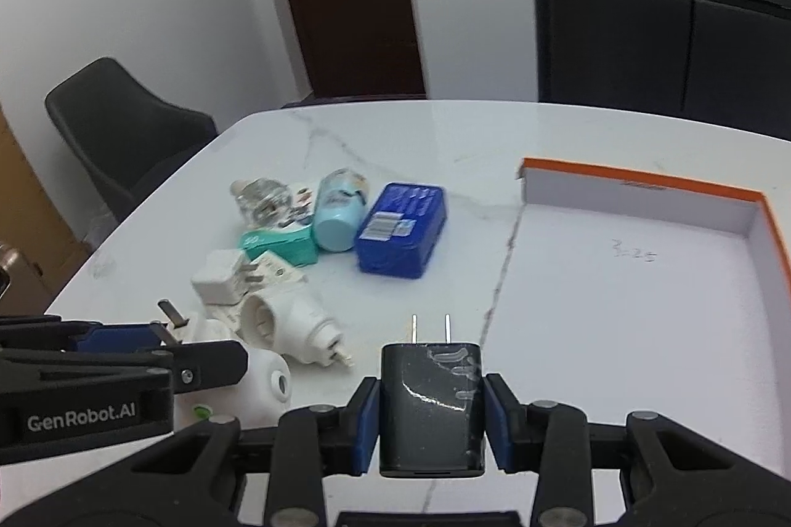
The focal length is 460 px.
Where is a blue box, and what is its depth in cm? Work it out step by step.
Pixel: (403, 225)
Edges: (368, 215), (435, 243)
Size in the image = sqrt((435 - 368)**2 + (243 - 215)**2) = 73 px
True size ~ 6.2 cm
Distance from the camera = focal length * true size / size in the image = 460 * 6.2 / 73 = 39.1 cm
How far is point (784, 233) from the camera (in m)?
0.356
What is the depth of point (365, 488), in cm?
25.4
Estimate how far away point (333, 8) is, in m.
2.100
